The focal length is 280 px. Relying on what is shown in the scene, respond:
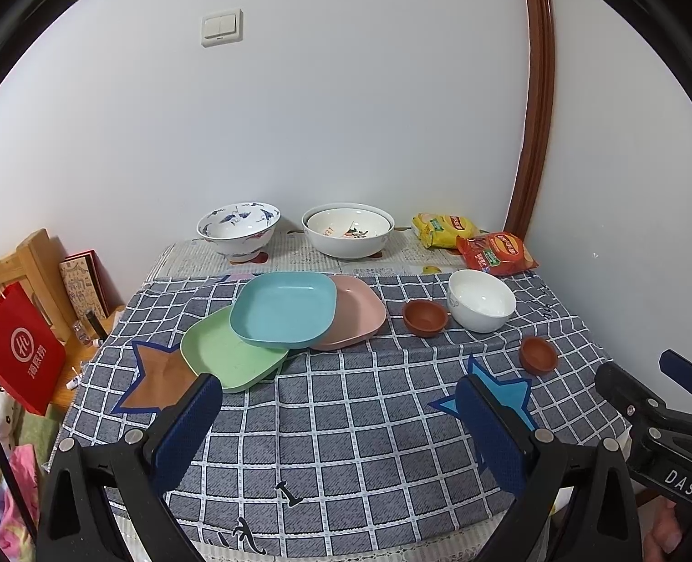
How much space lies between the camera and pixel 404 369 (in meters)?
0.355

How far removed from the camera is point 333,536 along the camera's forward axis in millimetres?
182

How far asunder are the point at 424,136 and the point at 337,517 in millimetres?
742

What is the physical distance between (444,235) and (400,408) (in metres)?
0.431

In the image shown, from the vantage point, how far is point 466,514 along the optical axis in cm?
19.5

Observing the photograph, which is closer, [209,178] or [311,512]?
[311,512]

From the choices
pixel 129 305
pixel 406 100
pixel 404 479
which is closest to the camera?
pixel 404 479

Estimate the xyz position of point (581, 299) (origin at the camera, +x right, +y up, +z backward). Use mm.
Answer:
(615, -37, -540)

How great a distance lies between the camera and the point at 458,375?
1.156 feet

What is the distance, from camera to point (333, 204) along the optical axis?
2.178ft

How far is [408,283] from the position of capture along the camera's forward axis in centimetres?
51.4

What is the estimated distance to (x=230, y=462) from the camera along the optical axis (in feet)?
0.776

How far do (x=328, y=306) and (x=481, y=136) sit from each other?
2.047ft

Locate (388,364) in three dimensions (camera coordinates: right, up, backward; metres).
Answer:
(0.056, -0.110, -0.355)

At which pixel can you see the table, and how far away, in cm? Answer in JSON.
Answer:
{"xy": [353, 435], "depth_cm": 28.1}

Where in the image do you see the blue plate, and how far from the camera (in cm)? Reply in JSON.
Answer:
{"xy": [284, 309], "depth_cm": 40.2}

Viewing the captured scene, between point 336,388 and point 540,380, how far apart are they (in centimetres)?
31.4

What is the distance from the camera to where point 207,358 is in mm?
351

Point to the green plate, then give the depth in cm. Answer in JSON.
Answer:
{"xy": [226, 355], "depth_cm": 35.8}

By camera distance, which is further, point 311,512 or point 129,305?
point 129,305
